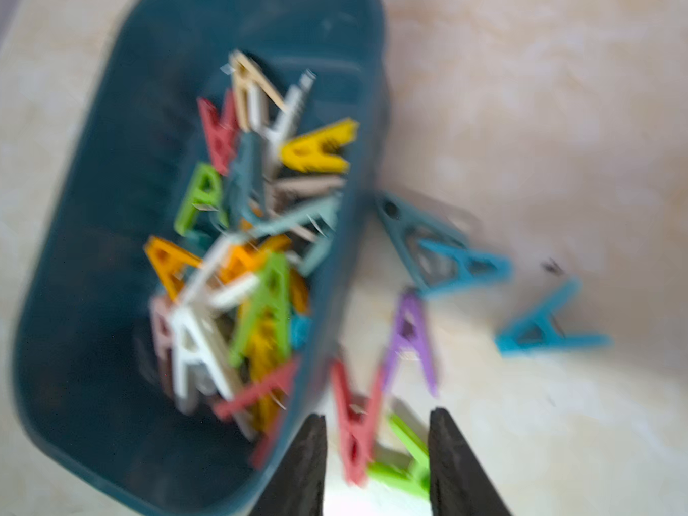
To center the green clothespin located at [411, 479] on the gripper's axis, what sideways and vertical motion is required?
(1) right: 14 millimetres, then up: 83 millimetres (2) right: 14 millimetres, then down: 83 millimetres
(2)
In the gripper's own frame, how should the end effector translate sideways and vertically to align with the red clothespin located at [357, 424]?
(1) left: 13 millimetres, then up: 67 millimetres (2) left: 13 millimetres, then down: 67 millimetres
(2)
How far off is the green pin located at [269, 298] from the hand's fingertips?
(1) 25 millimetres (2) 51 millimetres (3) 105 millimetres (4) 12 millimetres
(3)
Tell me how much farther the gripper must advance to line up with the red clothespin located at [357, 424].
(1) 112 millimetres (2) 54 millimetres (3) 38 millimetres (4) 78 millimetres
(2)
